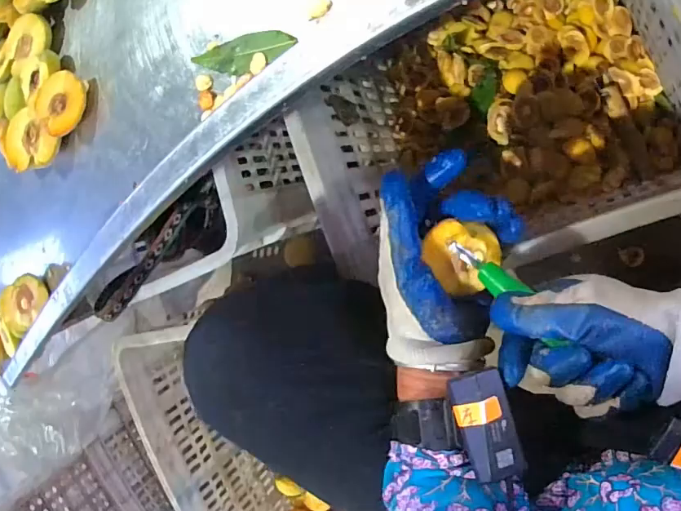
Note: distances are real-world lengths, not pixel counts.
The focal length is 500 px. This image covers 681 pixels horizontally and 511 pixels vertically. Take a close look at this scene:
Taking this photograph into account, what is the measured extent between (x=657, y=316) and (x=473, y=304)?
0.434 feet

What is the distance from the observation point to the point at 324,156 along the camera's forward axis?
0.473 meters

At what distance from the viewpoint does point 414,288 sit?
0.316 m

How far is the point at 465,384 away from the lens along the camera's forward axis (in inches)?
11.12

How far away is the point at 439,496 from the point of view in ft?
0.937

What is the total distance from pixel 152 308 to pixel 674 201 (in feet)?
3.114

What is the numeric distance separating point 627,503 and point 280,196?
0.506 meters

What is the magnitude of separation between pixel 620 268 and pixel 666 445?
400 mm

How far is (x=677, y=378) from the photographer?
225mm

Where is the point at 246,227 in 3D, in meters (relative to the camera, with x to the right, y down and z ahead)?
(-0.105, -0.032, 0.545)

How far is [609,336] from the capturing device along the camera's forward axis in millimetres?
237

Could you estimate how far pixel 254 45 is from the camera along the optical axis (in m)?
0.315

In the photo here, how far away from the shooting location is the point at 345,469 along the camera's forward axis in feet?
1.073

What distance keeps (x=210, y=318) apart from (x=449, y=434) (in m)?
0.186

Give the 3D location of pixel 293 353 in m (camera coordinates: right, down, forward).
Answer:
(-0.034, 0.066, 0.345)

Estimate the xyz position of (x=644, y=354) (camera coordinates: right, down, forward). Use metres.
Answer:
(0.161, 0.052, 0.229)

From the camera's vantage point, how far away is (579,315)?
250 mm
